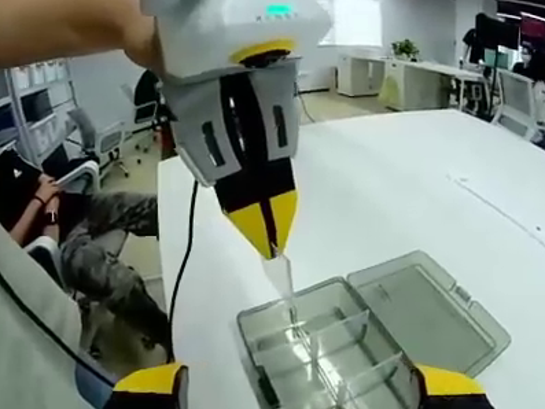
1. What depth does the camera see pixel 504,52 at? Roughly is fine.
254 centimeters
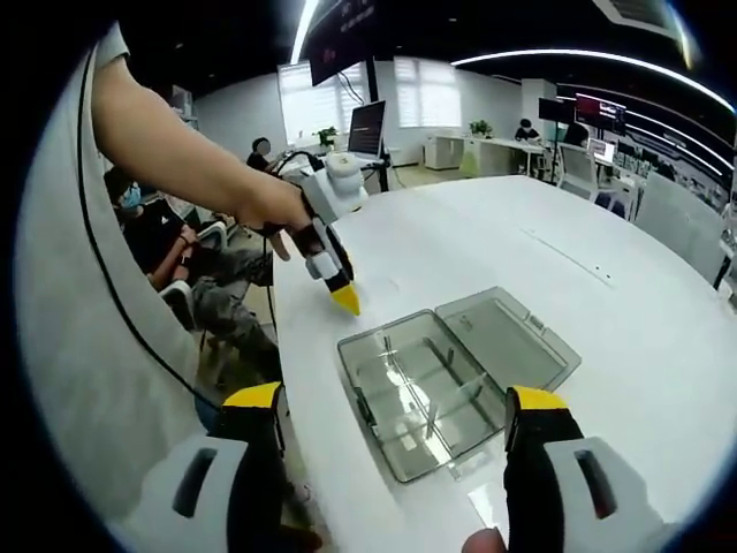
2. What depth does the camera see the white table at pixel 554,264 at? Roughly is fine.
41 centimeters
